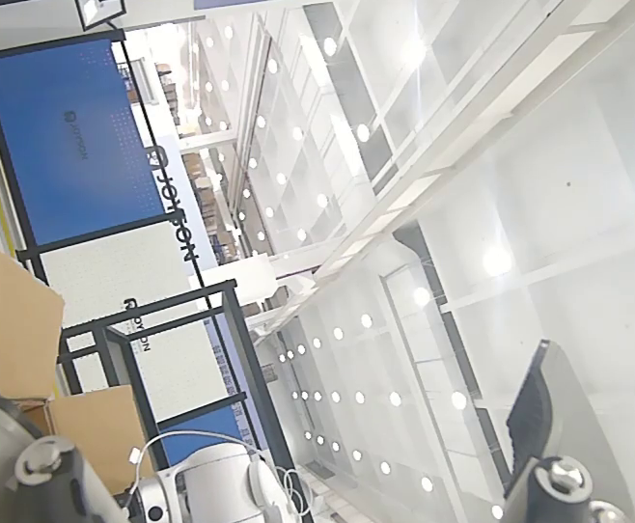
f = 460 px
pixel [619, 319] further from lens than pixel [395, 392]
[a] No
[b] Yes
a
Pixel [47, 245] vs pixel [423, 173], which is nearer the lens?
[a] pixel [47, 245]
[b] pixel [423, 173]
a
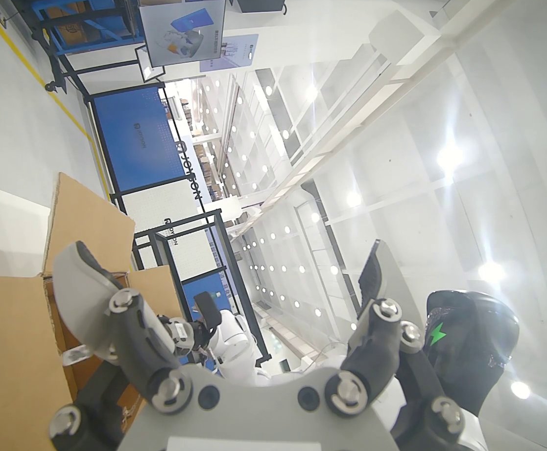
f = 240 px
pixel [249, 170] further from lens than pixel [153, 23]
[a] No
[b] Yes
b
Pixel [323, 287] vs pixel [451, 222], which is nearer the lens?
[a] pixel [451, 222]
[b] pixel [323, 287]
a
